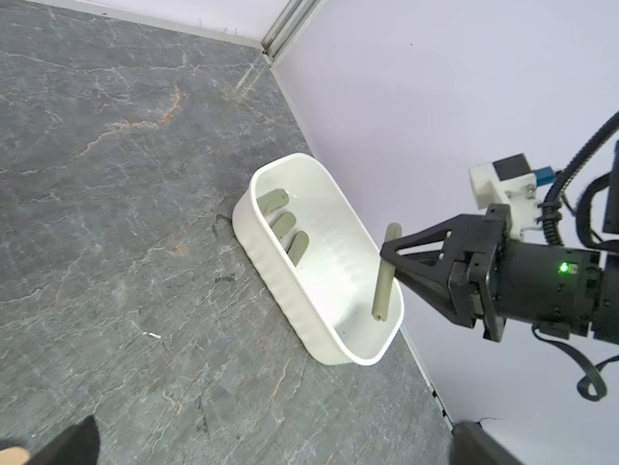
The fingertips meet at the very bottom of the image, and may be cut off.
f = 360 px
In the approach direction, what's the distance between the fingertips and the frosted white plastic tub located at (339,245)? I need it in inches. Use a full sentence. The remaining forward travel before the fingers are even with the frosted white plastic tub located at (339,245) is 15.4 inches.
The frosted white plastic tub located at (339,245) is to the right of the end effector, true? yep
